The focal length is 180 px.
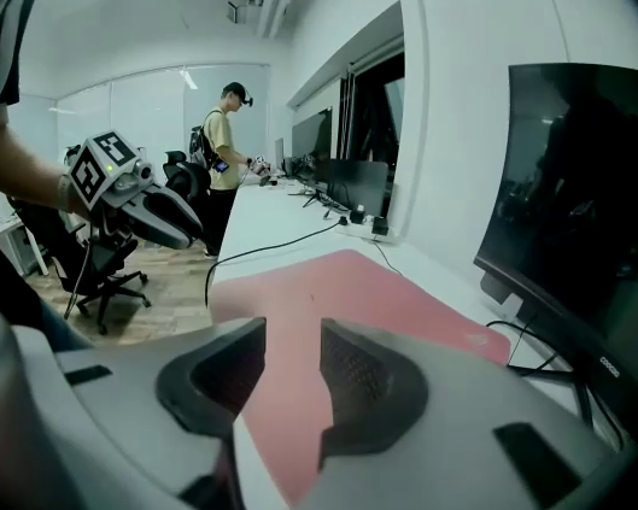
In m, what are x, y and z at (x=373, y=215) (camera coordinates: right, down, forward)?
(0.229, -0.162, 0.744)

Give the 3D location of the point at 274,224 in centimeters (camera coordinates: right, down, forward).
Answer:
(-17.0, -11.5, 67.2)

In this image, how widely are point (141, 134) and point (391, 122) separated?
2997mm

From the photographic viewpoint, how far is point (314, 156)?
2.758 ft

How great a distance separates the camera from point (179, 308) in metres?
1.096

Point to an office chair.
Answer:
[105,274]

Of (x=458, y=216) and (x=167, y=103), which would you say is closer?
(x=458, y=216)

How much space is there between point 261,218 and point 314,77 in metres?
1.554

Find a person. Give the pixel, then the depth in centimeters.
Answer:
[224,159], 114.9 centimeters

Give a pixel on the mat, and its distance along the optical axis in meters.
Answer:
(353, 293), 0.373 meters

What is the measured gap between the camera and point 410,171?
24.39 inches

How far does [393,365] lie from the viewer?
64mm

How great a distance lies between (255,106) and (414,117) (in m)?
2.393

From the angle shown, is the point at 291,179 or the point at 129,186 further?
the point at 291,179

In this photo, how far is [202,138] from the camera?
100.8 centimetres

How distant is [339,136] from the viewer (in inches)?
52.37

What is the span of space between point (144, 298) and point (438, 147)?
193.5 centimetres

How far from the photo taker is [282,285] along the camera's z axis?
0.373m

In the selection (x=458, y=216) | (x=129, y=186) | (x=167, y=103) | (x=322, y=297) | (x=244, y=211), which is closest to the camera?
(x=129, y=186)

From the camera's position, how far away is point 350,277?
41.9 centimetres
